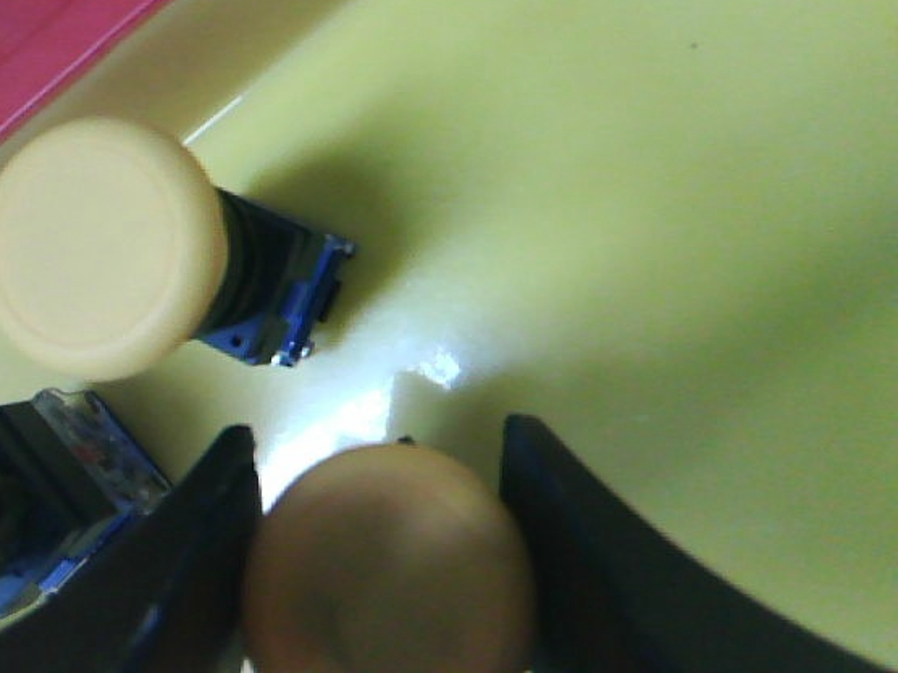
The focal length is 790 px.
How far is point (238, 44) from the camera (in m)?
0.184
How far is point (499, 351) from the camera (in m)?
0.173
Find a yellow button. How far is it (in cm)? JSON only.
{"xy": [102, 241], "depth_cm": 11.2}
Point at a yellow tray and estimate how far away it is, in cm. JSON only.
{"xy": [595, 128], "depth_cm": 17.3}
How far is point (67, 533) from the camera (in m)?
0.149
